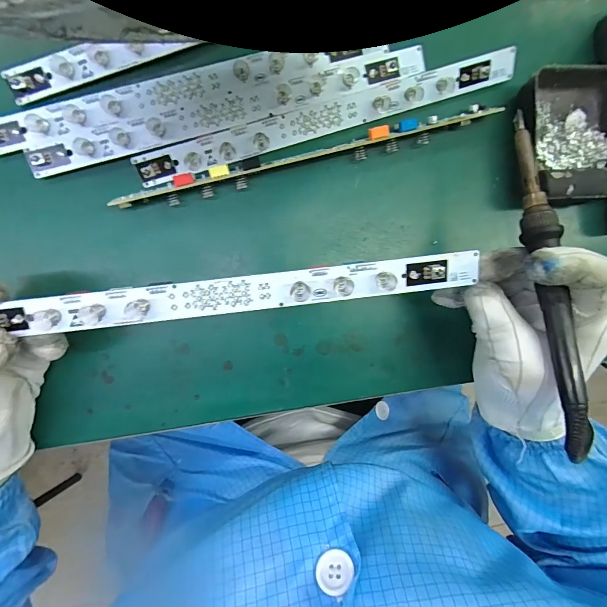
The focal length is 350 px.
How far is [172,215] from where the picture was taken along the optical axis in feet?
0.833

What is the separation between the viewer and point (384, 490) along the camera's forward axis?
237 mm

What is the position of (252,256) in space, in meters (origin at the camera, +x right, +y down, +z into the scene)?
(-0.039, -0.036, 0.266)

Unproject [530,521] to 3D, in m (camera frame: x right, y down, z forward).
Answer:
(0.165, 0.159, 0.256)

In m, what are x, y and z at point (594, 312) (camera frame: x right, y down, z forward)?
(0.160, 0.005, 0.193)

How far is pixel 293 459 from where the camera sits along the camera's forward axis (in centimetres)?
31.3

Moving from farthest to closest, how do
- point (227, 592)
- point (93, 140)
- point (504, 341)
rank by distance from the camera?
1. point (93, 140)
2. point (504, 341)
3. point (227, 592)

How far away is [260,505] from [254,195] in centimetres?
20.7

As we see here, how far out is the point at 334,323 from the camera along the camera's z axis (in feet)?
0.910

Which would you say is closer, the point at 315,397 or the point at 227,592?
the point at 227,592

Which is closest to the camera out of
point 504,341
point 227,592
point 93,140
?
point 227,592

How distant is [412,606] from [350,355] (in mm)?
153

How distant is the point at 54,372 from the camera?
255 mm

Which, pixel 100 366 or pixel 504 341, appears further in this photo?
pixel 100 366

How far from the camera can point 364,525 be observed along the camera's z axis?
0.691 ft

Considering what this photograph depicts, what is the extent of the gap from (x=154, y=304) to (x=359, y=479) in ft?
0.565

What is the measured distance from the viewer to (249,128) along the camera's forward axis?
249mm

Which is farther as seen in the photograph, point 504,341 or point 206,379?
point 206,379

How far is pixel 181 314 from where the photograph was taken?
20.5 cm

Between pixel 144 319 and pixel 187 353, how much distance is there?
0.230 ft

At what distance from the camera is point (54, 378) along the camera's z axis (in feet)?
0.837

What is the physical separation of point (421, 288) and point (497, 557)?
0.522 ft

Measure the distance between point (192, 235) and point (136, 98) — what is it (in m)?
0.099
